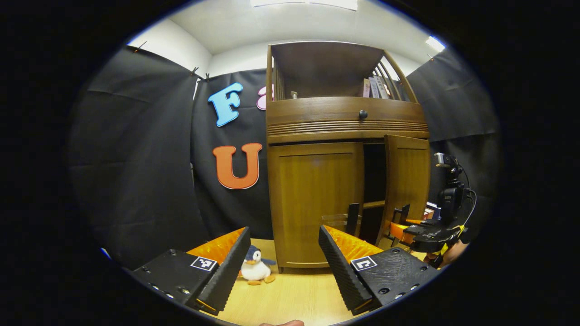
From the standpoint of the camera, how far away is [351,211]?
0.367m

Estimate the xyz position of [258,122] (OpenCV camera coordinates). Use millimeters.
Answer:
(-177, -278, 789)

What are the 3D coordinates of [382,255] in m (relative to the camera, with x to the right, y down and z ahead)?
(0.061, 0.067, 0.062)

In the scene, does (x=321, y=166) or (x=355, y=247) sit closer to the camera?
(x=355, y=247)

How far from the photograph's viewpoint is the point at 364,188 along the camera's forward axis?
1.208 feet

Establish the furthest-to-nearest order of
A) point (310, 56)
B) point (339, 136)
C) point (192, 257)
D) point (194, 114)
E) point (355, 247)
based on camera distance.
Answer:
point (194, 114), point (310, 56), point (339, 136), point (355, 247), point (192, 257)

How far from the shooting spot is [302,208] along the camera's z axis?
391mm

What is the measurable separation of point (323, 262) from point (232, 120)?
92.9cm

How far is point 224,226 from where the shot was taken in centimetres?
80.1

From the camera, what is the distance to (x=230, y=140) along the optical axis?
78.8cm

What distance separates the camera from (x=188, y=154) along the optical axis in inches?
26.89

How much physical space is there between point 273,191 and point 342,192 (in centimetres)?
19.0

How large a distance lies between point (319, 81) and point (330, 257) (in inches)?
37.31

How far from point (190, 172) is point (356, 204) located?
2.682 feet

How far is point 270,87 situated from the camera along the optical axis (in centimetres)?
42.3

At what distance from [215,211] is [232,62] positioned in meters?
1.463

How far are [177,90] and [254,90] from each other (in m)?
0.504

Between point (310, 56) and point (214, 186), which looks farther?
point (214, 186)

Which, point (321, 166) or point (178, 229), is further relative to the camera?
point (178, 229)

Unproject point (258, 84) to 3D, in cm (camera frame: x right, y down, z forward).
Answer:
(-19.7, -58.9, 79.9)

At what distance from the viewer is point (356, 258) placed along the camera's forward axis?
73 mm

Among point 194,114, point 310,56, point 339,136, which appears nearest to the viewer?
point 339,136

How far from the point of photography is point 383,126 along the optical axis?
0.337 metres
